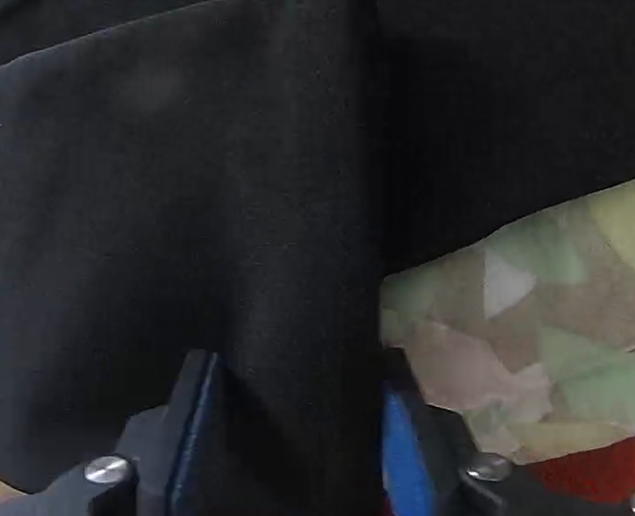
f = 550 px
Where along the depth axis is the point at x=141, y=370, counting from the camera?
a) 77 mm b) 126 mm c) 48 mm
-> b) 126 mm
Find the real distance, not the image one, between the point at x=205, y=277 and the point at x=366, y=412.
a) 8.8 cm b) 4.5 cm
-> b) 4.5 cm
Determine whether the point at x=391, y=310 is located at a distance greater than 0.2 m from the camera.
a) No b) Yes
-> a) No
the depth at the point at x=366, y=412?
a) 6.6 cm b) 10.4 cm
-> b) 10.4 cm
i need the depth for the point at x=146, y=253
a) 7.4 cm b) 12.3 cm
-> b) 12.3 cm
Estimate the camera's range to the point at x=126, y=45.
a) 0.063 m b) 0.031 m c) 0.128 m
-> c) 0.128 m
